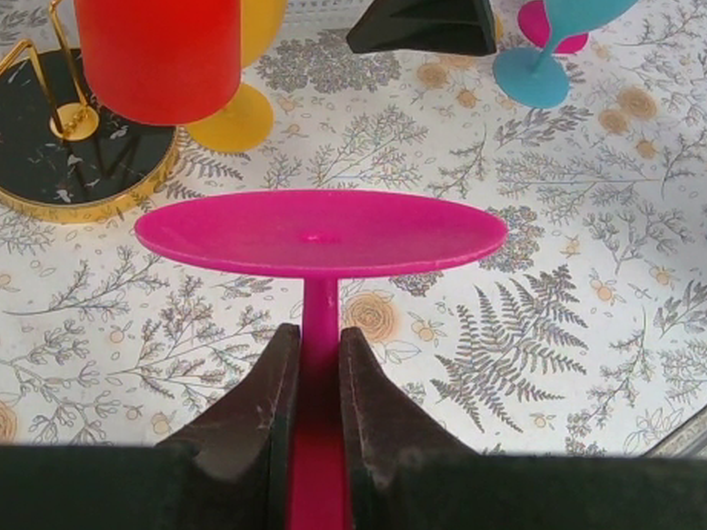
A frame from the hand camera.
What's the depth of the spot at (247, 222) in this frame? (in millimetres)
135
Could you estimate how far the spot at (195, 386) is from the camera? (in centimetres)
39.2
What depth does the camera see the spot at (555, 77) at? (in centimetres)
57.7
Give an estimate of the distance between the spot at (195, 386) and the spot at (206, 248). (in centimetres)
30.4
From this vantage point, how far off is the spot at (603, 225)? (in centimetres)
51.1
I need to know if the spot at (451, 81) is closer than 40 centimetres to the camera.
no
